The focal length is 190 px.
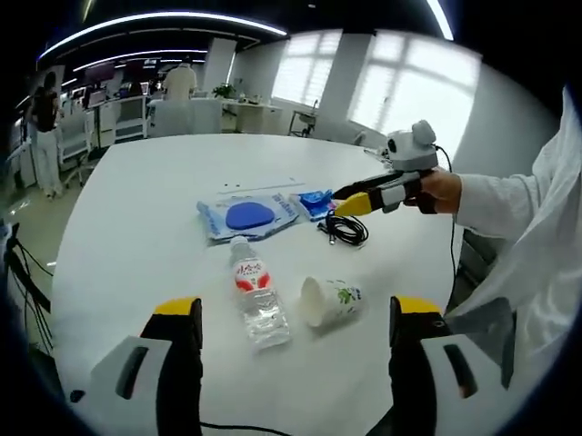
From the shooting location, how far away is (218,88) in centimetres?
275.5

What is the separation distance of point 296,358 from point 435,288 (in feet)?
1.288

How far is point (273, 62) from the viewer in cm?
370.6

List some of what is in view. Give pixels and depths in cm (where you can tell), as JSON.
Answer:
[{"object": "white table", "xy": [127, 209]}, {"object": "coiled black cable", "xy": [346, 229]}, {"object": "large blue packet", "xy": [247, 216], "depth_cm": 40.1}, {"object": "small blue packet", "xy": [317, 203], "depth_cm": 51.2}, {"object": "paper cup", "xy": [327, 301], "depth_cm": 22.8}, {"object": "water bottle", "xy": [257, 292]}]

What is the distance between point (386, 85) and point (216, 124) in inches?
94.84

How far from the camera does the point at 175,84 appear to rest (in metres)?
1.685

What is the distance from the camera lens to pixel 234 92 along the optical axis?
9.577 feet

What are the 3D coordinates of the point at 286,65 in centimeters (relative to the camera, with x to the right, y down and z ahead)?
(-21.4, -345.3, 339.9)

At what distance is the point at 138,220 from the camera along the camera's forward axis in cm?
30.7

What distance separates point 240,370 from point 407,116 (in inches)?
110.29

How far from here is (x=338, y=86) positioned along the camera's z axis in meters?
2.605

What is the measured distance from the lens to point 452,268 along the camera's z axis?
1.509 ft

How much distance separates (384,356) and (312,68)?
413.4 centimetres

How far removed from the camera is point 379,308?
30.0 cm

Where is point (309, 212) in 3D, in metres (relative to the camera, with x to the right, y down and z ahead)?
(0.034, -0.011, 0.491)

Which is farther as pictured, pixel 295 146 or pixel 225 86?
pixel 225 86

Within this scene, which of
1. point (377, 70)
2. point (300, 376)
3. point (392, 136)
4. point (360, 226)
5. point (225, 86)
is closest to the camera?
point (300, 376)

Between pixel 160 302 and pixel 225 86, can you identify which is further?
pixel 225 86
